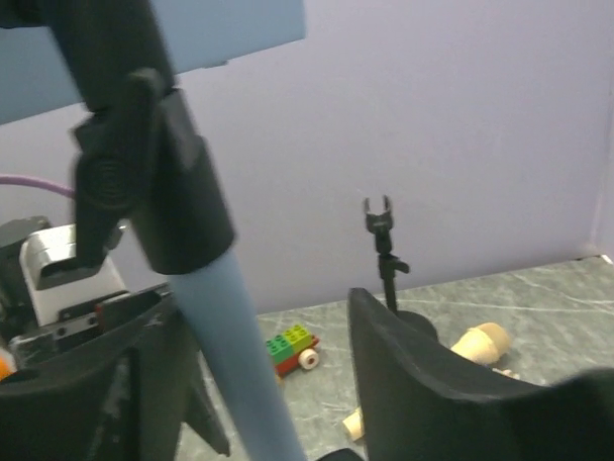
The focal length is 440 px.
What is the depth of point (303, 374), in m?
0.623
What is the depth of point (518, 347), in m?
0.571
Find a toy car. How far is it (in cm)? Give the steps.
Location: (293, 353)
Endpoints: (288, 328), (300, 366)
Size in pixels = √((300 - 288)² + (366 - 328)²) = 40 px
Actual size ≈ 5.6 cm
Distance from the camera = focal length · actual size / size in pixels = 440 · 5.6 / 40 = 61.6 cm
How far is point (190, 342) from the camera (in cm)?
13.1
